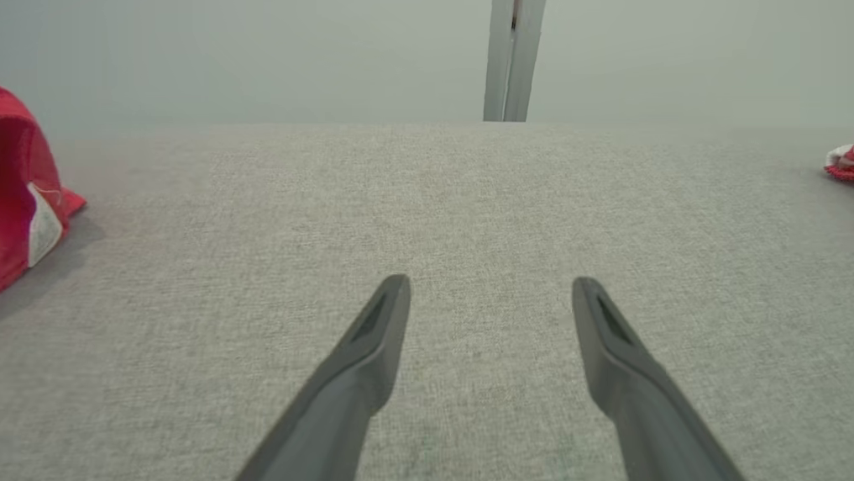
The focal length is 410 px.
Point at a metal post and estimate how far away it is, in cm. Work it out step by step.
Location: (513, 50)
Opposite edges: (488, 47), (536, 51)
Size in the image = √((536 − 488)² + (51 − 47)²) = 48 px
Physical size ≈ 7.5 cm
Distance from the camera = focal length × physical size ÷ size in the image = 410 × 7.5 ÷ 48 = 64.1 cm
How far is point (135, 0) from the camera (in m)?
0.487
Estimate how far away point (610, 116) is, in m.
0.708
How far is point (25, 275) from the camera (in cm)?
18.0
